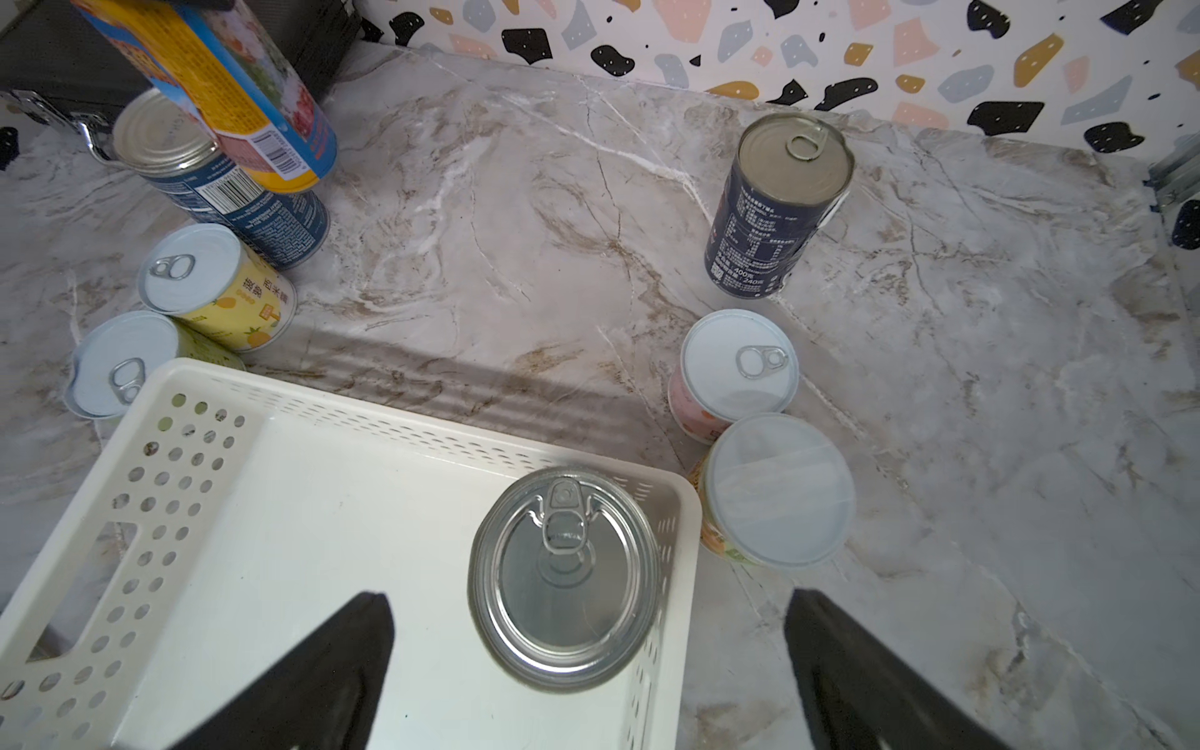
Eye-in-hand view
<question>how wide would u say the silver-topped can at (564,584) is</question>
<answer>8.4 cm</answer>
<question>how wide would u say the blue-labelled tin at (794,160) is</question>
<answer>6.7 cm</answer>
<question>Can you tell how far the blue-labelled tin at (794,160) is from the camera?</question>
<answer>27.3 cm</answer>
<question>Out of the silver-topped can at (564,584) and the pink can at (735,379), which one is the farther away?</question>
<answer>the pink can</answer>
